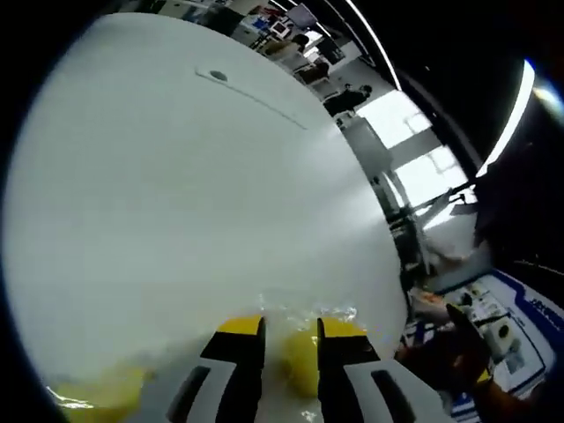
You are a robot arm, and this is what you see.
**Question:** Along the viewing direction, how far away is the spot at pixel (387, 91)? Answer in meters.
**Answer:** About 3.684 meters from the camera.

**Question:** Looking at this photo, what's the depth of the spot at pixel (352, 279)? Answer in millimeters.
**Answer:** Somewhere near 275 millimeters.

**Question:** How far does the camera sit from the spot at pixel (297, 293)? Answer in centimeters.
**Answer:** About 17.8 centimeters from the camera.

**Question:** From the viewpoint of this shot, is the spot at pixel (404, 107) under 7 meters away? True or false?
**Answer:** true

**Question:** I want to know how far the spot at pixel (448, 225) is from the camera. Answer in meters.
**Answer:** Somewhere near 2.794 meters.

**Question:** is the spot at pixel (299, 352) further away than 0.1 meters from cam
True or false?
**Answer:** true

